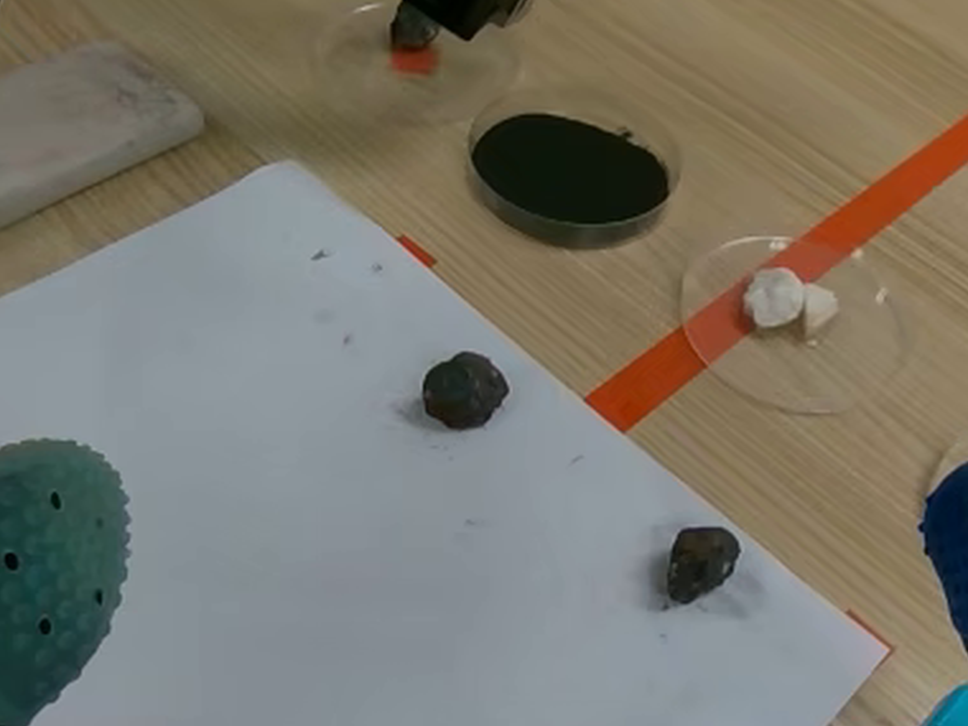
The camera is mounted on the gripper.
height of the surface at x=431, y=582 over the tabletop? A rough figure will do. 0 cm
